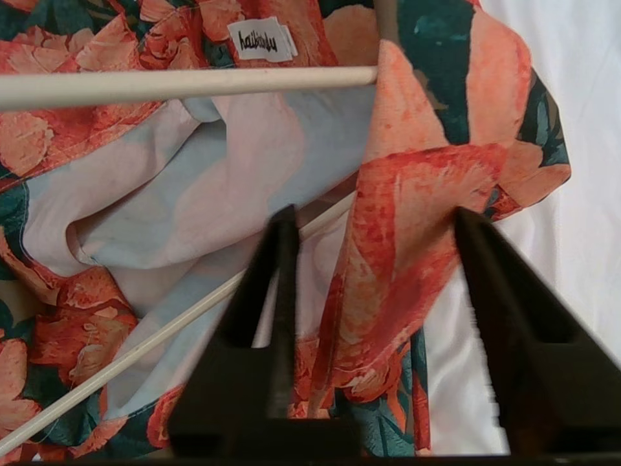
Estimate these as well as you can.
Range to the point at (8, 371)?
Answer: The point at (8, 371) sits about 22.1 cm away.
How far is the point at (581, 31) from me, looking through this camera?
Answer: The point at (581, 31) sits about 30.7 cm away.
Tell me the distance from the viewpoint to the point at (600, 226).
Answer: Close to 30.7 cm.
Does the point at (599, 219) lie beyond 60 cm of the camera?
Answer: No
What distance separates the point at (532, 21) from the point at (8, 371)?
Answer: Looks like 40.2 cm.
